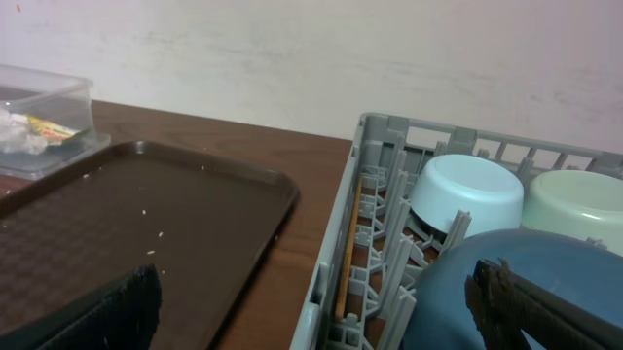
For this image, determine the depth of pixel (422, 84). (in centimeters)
54.9 centimeters
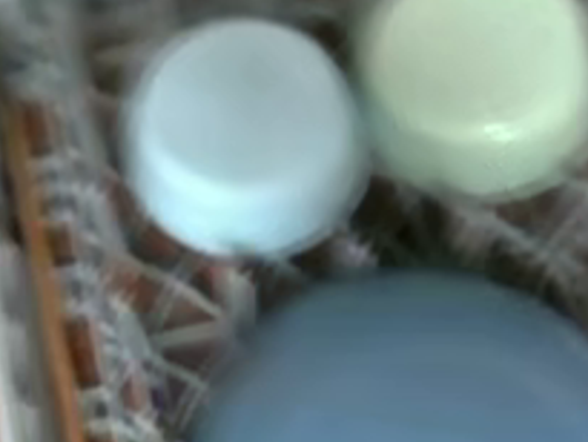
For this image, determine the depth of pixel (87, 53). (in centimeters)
54.2 centimeters
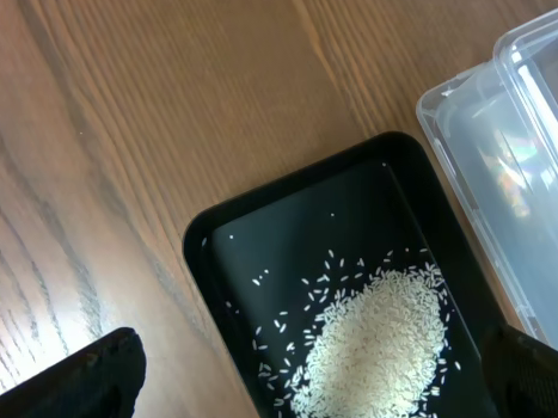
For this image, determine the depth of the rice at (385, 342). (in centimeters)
29.4 centimeters
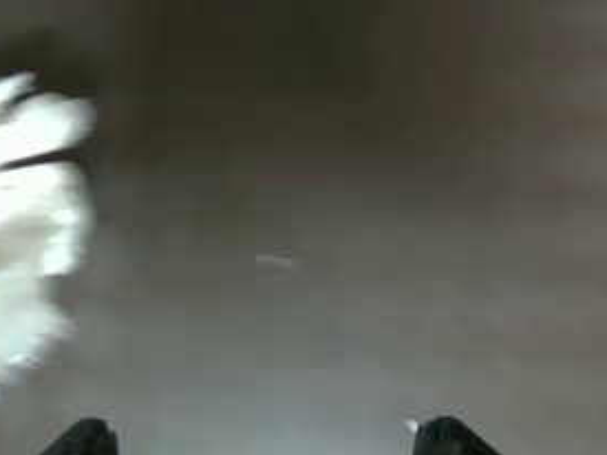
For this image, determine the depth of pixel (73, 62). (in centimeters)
15.5 centimeters
